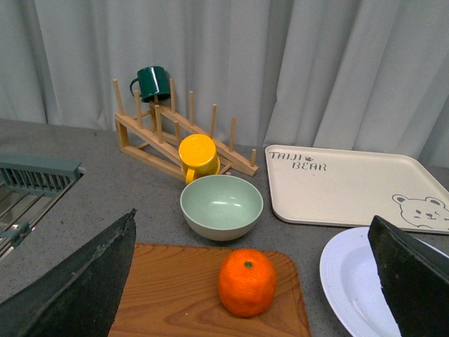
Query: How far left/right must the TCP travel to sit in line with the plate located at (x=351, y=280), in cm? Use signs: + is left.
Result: -17.1
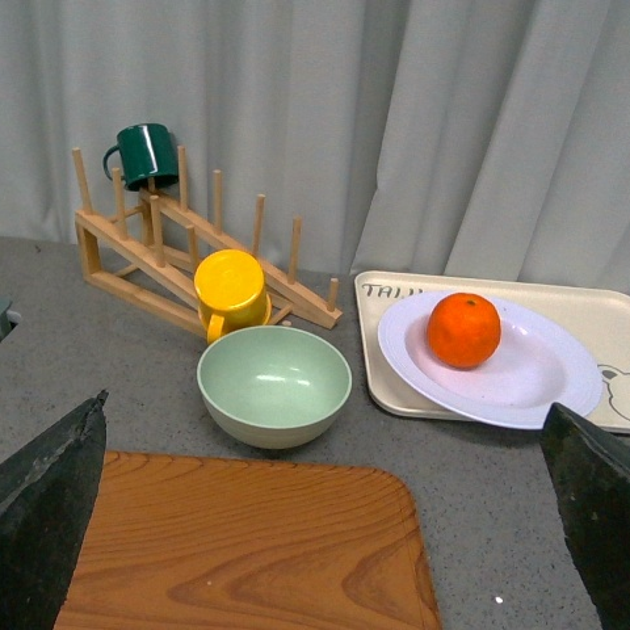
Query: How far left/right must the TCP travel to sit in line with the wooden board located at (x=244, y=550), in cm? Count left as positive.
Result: 2.9
